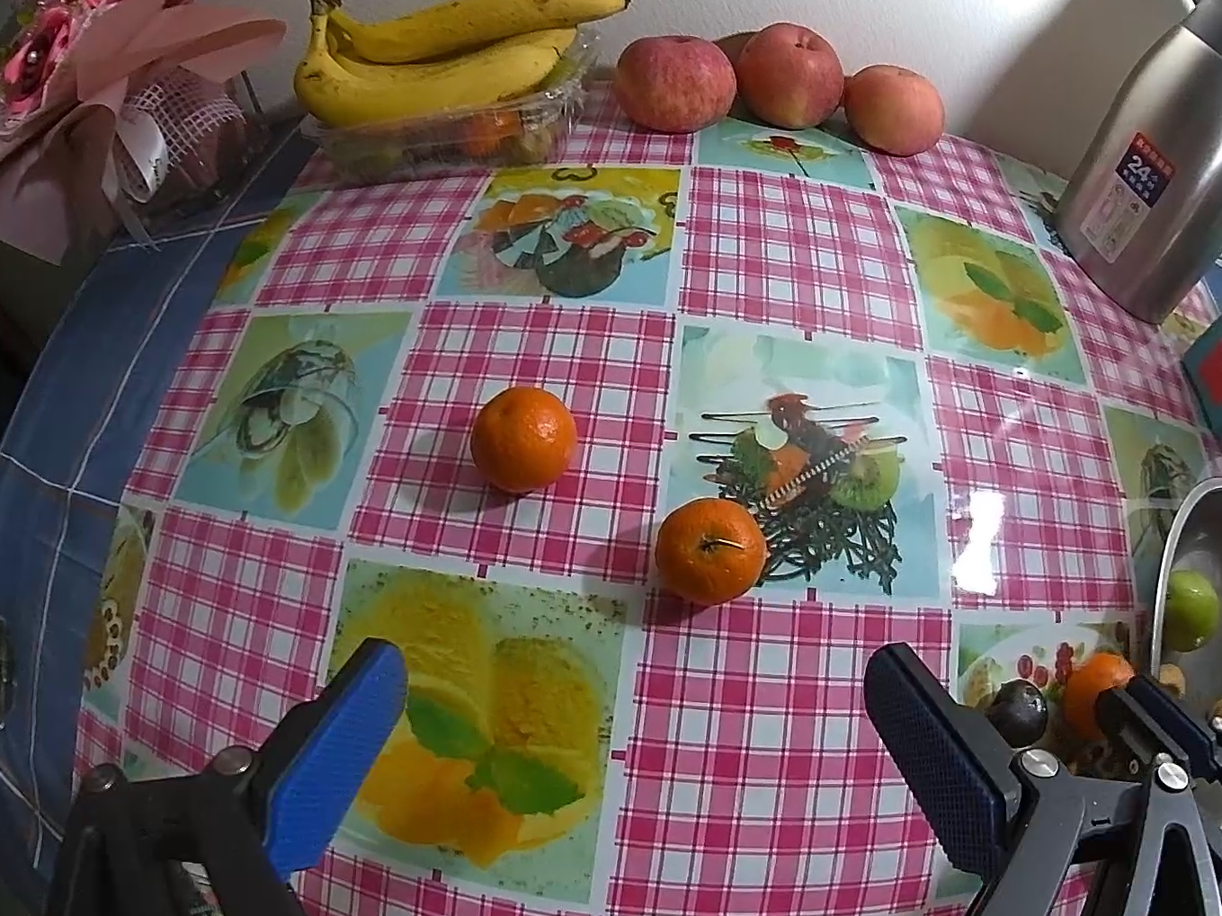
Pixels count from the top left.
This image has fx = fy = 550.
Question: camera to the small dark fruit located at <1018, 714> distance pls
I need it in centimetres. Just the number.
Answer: 15.7

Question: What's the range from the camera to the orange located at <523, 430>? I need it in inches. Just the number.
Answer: 7.5

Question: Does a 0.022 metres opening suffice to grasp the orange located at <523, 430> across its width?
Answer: no

